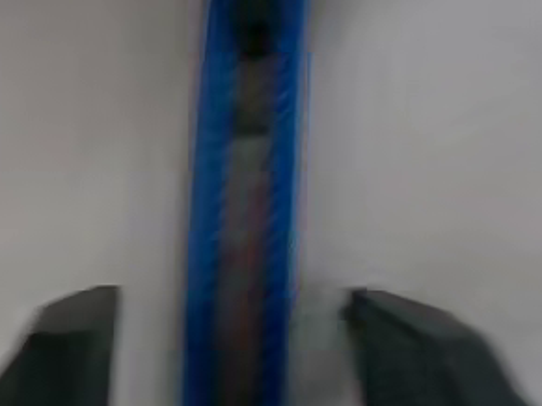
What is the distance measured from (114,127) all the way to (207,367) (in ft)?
0.131

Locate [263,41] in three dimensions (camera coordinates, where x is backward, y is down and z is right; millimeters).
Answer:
(-109, -23, -1)

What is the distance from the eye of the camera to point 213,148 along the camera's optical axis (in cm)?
10.6

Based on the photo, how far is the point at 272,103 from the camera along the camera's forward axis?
10.7 cm

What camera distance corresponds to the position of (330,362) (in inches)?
3.88

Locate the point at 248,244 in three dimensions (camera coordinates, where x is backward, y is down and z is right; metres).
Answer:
(-0.102, 0.006, -0.003)

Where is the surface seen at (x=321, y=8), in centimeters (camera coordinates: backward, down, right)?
(-11.4, -2.9, 0.7)

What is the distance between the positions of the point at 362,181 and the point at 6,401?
0.190 ft

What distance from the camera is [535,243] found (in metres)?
0.100

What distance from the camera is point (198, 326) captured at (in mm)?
100

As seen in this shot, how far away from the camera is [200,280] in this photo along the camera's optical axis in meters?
0.102

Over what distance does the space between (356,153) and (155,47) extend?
0.115ft

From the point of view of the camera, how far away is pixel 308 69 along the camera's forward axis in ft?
0.365

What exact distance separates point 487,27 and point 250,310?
53 mm

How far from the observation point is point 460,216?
103 millimetres

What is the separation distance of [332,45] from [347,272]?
0.112 feet

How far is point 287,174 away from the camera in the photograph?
105mm
